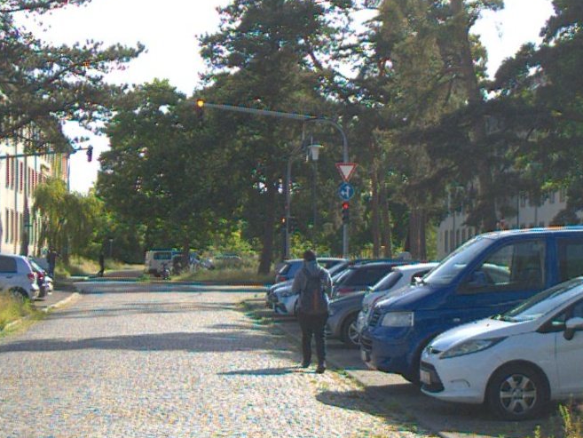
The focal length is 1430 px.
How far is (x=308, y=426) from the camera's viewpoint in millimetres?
13635

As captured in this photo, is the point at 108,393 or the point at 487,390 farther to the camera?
the point at 108,393

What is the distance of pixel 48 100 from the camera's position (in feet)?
184

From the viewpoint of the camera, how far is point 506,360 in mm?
14868

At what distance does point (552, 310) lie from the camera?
1510cm

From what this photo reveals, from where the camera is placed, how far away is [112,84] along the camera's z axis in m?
60.7

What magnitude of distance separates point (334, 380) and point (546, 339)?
4746 mm

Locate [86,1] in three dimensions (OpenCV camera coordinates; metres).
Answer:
(-8.93, -9.03, 62.24)

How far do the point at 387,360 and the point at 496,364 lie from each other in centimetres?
282

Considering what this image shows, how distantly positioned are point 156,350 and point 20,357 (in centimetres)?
256

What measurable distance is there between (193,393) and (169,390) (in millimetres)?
411

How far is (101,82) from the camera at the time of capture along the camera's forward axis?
62901 millimetres

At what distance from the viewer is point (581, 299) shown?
15163 millimetres

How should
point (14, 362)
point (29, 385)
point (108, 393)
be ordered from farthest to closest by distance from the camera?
1. point (14, 362)
2. point (29, 385)
3. point (108, 393)

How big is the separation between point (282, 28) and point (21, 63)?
24.6 m

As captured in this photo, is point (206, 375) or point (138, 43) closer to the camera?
point (206, 375)

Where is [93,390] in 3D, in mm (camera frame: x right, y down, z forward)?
(-2292, 1888, 16456)

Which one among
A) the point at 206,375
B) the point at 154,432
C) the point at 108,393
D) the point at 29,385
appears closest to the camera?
the point at 154,432

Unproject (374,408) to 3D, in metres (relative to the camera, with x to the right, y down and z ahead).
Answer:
(0.91, 1.99, 15.87)

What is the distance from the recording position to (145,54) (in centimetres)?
6212

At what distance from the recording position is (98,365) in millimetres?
19618

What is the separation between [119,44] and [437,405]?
47790 millimetres

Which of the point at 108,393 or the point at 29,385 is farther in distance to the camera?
the point at 29,385
